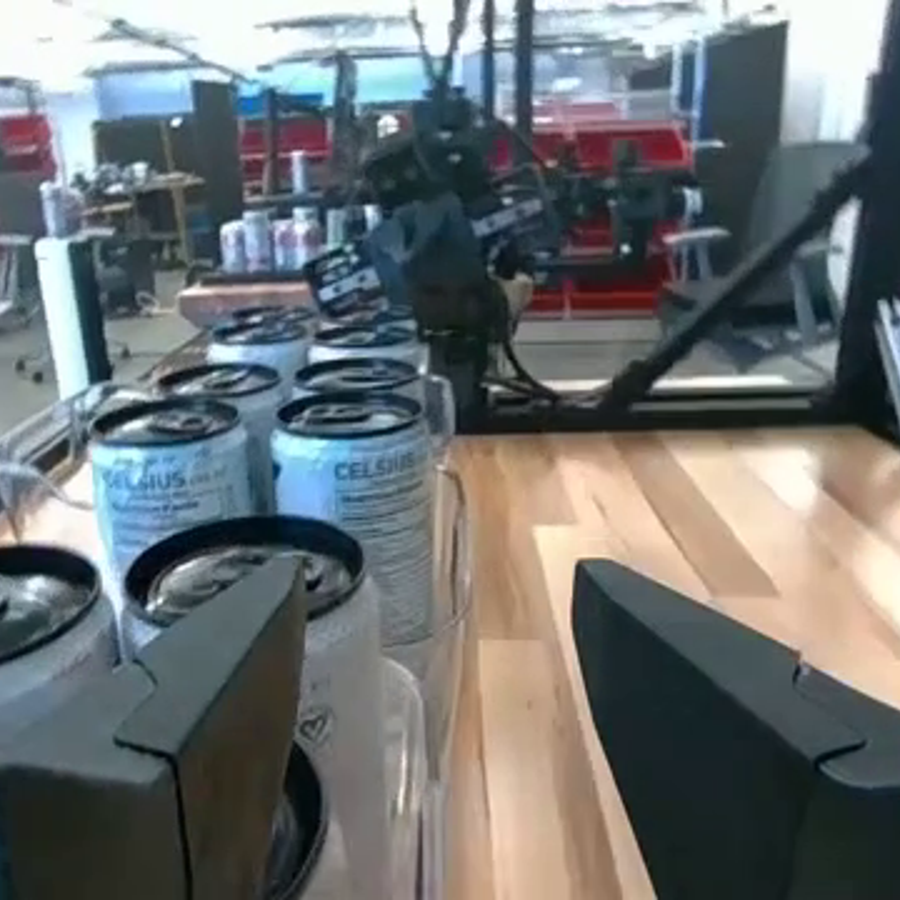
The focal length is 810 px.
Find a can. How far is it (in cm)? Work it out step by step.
Pixel: (168, 453)
Edges: (96, 493), (247, 474)
Size in pixels = sqrt((247 - 96)^2 + (493 - 474)^2) = 152 px
Actual size: about 5.2 cm
Distance from the camera = focal length * actual size / size in pixels = 810 * 5.2 / 152 = 27.7 cm
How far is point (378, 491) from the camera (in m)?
0.270
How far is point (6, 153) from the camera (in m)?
4.605
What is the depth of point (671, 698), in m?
0.079
